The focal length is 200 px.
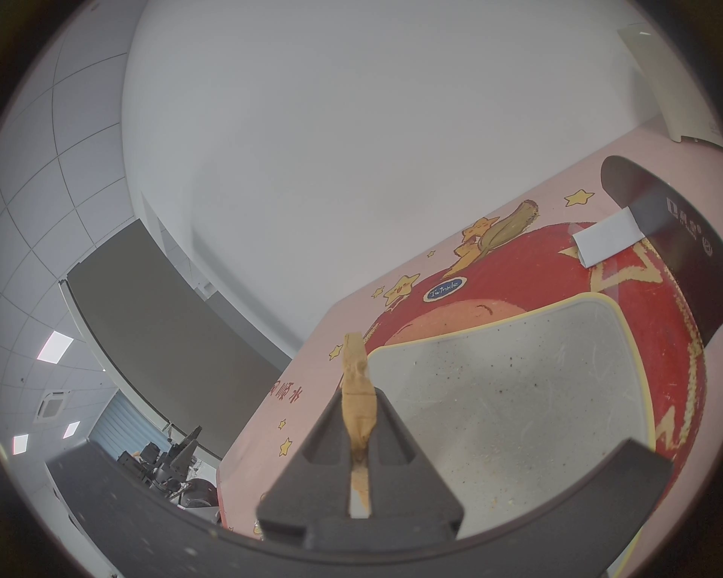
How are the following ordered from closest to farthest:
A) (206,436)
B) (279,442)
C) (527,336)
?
(527,336), (279,442), (206,436)

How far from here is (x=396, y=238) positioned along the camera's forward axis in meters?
0.42

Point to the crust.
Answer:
(354,383)

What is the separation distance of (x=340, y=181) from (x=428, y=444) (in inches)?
17.89

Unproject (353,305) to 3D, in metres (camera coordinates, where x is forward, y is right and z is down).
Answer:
(0.495, -0.017, 0.041)

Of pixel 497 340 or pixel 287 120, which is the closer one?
pixel 497 340

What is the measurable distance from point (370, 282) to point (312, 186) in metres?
0.29

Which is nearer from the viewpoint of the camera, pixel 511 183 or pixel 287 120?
pixel 511 183

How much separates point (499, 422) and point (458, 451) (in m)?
0.03

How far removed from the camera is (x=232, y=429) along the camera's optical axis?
585 millimetres

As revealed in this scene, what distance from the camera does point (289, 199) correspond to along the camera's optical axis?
1.563 ft

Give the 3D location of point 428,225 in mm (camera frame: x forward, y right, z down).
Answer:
(373, 137, -130)

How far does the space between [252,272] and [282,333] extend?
1.414ft

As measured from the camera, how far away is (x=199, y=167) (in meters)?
0.53

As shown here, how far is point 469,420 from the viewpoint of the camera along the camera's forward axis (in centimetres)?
10.2

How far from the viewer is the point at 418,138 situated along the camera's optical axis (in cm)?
28.0

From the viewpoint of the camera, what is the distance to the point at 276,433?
0.869ft

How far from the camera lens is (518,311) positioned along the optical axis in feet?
0.45
